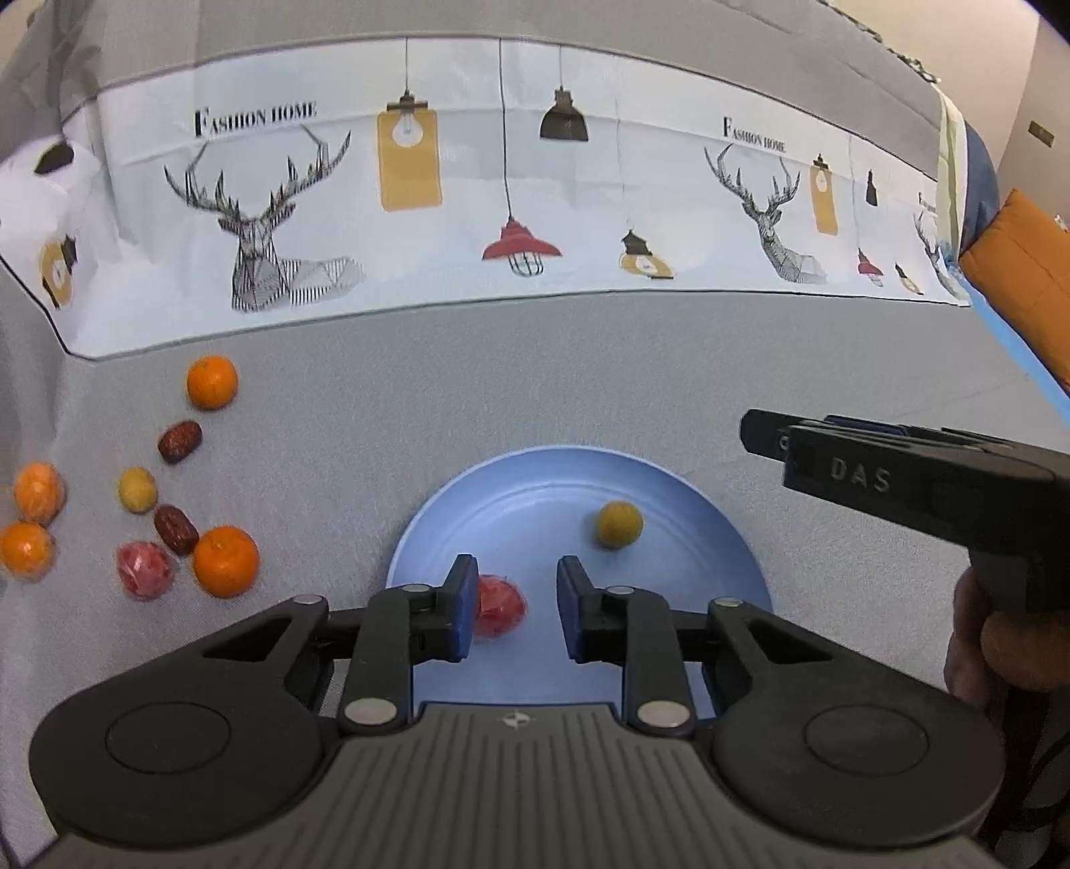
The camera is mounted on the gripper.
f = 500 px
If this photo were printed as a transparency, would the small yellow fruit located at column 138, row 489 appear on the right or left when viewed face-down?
right

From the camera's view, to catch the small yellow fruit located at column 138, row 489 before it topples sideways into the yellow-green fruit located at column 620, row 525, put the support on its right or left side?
right

